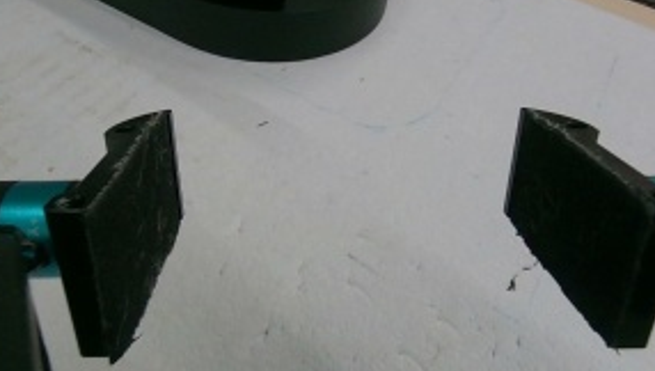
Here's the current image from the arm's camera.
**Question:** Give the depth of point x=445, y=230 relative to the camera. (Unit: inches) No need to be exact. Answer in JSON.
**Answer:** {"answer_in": 8}

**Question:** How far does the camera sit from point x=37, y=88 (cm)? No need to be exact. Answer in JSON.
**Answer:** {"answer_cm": 22}

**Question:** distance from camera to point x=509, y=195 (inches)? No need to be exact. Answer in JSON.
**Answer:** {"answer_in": 5}

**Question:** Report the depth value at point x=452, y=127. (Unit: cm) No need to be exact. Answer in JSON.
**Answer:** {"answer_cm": 24}

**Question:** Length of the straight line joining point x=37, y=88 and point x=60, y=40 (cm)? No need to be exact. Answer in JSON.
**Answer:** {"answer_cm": 4}

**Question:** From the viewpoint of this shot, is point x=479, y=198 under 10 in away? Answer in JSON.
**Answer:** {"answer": true}

